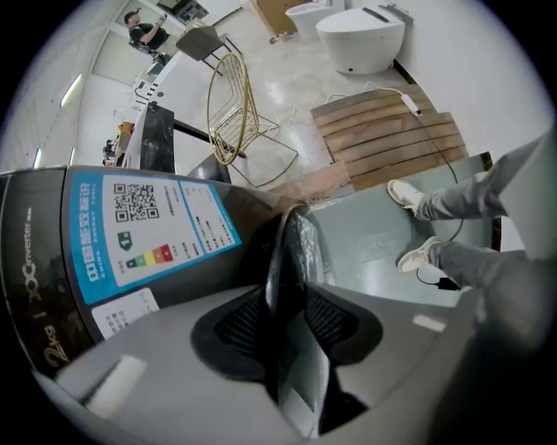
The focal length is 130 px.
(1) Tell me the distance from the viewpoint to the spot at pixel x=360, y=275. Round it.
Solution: approximately 56 centimeters
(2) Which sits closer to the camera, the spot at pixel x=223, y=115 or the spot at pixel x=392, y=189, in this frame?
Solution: the spot at pixel x=392, y=189
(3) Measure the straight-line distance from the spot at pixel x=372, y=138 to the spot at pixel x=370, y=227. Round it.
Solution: approximately 51 centimeters
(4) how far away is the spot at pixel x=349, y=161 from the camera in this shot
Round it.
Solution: approximately 65 centimeters
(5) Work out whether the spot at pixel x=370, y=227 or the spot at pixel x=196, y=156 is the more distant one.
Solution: the spot at pixel x=196, y=156
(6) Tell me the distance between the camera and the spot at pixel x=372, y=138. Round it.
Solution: approximately 59 centimeters
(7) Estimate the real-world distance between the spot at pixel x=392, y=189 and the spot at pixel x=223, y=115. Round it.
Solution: approximately 165 centimeters
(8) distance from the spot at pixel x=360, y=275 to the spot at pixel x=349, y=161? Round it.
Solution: approximately 61 centimeters
